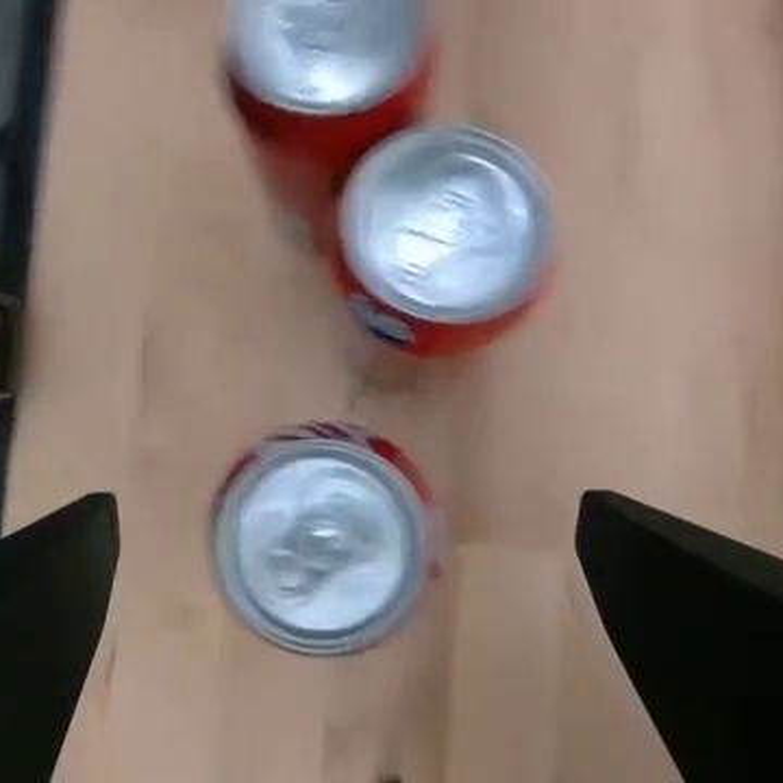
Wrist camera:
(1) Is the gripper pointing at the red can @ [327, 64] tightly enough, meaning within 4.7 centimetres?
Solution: No.
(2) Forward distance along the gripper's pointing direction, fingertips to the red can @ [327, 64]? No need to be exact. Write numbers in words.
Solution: Twelve centimetres.
